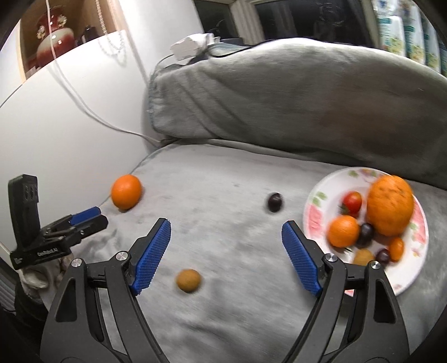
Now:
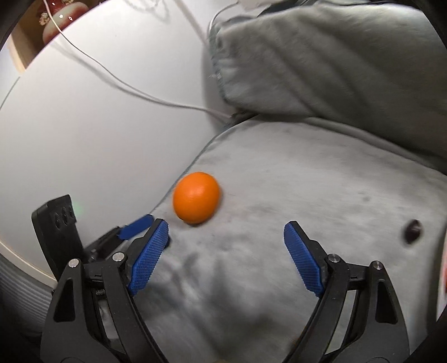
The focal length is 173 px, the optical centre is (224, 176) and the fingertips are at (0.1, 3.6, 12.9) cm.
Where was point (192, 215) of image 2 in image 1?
[121, 201]
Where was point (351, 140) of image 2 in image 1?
[238, 151]
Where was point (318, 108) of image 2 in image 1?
[214, 131]
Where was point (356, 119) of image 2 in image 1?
[241, 135]
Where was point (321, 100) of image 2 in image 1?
[215, 125]
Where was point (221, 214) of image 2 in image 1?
[141, 202]
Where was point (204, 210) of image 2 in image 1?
[130, 199]
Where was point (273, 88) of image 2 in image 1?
[186, 119]
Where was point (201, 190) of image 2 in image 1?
[129, 185]
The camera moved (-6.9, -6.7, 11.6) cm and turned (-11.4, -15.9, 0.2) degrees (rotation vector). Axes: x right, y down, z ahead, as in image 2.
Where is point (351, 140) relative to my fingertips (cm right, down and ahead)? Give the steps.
In image 1: (238, 151)
Lens distortion: too large to triangulate
Depth by eye: about 20.2 cm
Right of the camera: about 19.0 cm
Down from the camera: about -5.4 cm
Offset = (right, down, depth) - fingertips = (19.0, -5.4, 20.2) - (0.1, 3.6, 12.9) = (18.9, -9.0, 7.3) cm
Would the fingertips close on that exact spot? no
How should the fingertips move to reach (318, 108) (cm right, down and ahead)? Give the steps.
In image 1: (214, 131)
Lens distortion: too large to triangulate
Depth by eye: about 22.8 cm
Right of the camera: about 14.9 cm
Down from the camera: about -10.7 cm
Offset = (right, down, depth) - fingertips = (14.9, -10.7, 22.8) - (0.1, 3.6, 12.9) = (14.8, -14.3, 9.9) cm
Would the fingertips close on that exact spot? no
